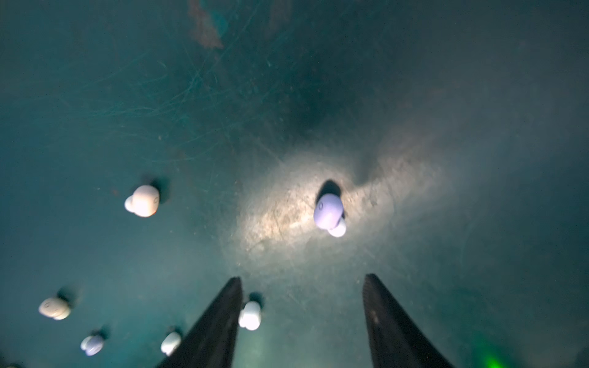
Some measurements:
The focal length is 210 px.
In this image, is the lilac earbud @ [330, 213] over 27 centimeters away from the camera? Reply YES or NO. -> NO.
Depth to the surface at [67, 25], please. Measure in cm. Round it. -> 12
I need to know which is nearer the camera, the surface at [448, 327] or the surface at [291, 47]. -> surface at [291, 47]
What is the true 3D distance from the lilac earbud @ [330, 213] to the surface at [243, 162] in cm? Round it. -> 6
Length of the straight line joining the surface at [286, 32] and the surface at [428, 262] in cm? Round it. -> 16
